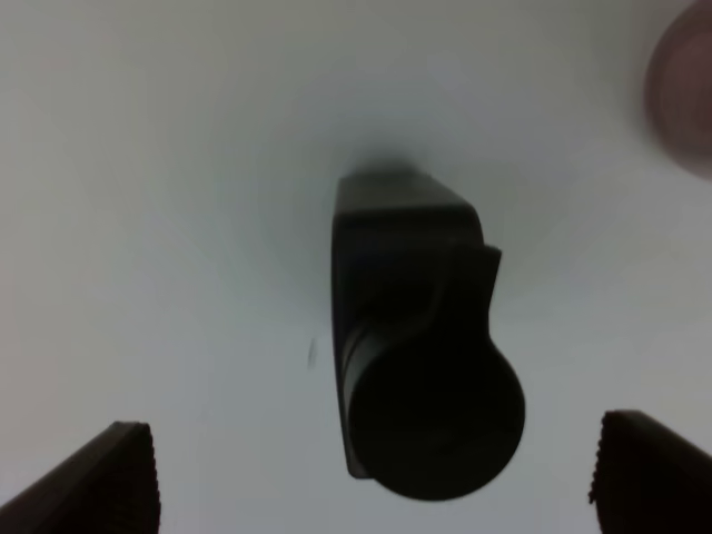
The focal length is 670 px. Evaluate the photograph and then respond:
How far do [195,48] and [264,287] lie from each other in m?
0.09

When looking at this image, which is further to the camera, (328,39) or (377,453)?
(328,39)

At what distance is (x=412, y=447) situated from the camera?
0.12 m

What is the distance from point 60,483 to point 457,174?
183 millimetres

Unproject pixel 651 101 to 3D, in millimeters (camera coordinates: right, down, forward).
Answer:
(102, -56, 237)

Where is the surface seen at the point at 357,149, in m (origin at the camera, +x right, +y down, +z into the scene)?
(0.001, -0.041, 0.242)

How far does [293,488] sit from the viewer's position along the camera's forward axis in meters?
0.27

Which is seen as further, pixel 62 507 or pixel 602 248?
pixel 602 248

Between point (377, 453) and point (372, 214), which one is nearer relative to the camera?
point (377, 453)

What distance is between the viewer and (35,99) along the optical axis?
23.7 centimetres

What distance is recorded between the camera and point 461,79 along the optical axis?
23.7 cm

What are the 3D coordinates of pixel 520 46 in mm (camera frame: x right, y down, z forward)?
(56, -75, 234)

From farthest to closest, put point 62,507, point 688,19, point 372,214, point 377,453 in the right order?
point 688,19 > point 372,214 > point 377,453 > point 62,507

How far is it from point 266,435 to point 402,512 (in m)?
0.06

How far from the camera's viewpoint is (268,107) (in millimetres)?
238

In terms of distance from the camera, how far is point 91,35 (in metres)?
0.23

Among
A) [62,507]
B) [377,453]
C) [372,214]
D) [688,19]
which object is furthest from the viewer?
[688,19]

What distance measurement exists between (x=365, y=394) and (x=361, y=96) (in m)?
0.15

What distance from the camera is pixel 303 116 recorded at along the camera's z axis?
0.24 metres

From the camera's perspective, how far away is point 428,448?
0.12 m

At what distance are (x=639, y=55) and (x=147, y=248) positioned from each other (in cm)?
18.6

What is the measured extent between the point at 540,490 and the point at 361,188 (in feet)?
0.49

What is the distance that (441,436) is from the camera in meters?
0.12
